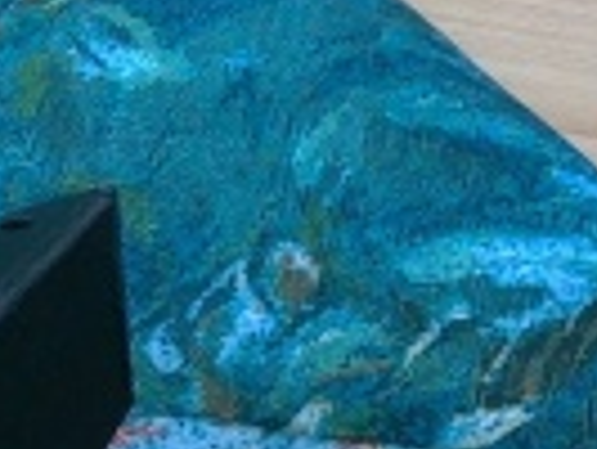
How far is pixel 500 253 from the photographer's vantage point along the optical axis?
0.133 m

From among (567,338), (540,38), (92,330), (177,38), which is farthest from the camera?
(540,38)

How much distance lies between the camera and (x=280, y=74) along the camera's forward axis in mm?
151

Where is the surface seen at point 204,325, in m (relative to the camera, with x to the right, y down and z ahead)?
(-0.013, 0.014, 0.137)

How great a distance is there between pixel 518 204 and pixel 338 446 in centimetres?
4.2

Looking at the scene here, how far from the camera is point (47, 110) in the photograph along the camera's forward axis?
152 mm

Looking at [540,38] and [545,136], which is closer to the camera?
[545,136]

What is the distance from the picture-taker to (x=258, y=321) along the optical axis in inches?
5.38

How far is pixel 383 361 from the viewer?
131mm

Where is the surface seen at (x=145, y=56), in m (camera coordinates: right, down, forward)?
(-0.023, -0.026, 0.155)

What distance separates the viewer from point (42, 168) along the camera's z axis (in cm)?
14.7

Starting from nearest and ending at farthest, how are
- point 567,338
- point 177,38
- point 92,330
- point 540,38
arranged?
point 92,330 → point 567,338 → point 177,38 → point 540,38

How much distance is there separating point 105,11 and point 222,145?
0.113 ft

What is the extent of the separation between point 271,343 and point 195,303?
0.012m

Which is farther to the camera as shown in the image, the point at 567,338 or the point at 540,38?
the point at 540,38

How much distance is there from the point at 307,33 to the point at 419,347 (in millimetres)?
54

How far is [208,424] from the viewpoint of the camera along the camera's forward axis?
0.132 metres

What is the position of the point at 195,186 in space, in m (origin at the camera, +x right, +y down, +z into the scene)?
(-0.015, -0.006, 0.144)

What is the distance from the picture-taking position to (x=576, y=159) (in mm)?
139

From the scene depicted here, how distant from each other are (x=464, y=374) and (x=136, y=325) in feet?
0.150

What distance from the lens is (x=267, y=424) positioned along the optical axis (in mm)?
131

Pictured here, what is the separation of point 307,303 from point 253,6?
0.052 m
